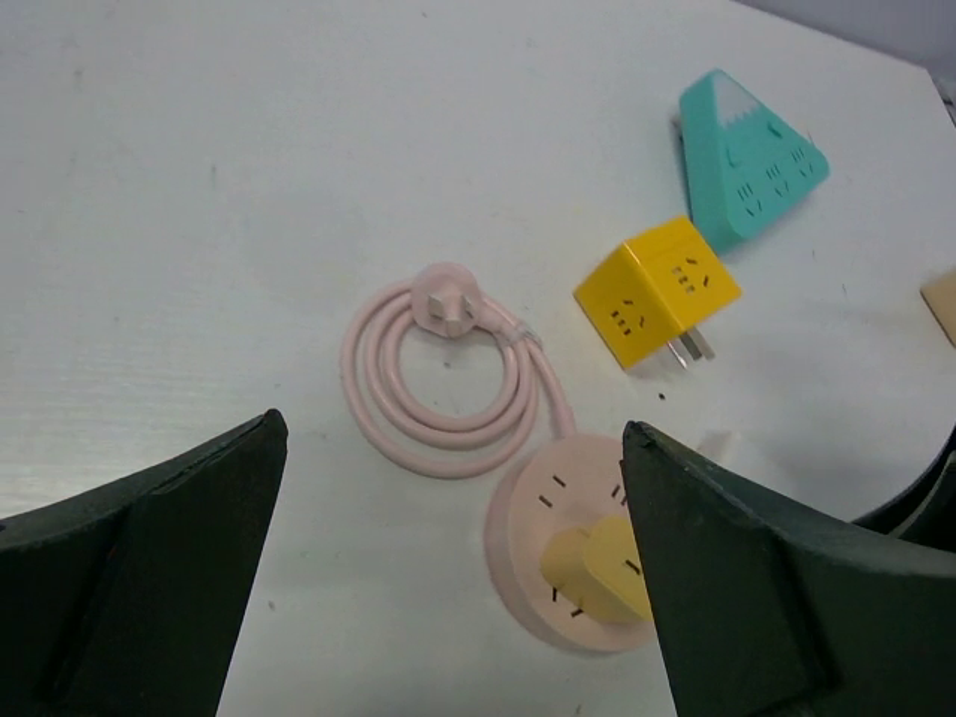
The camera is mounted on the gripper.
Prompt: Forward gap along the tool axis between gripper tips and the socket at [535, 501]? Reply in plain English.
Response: 4.3 cm along the approach axis.

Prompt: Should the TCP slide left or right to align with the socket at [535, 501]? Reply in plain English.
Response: Going by the photo, right.

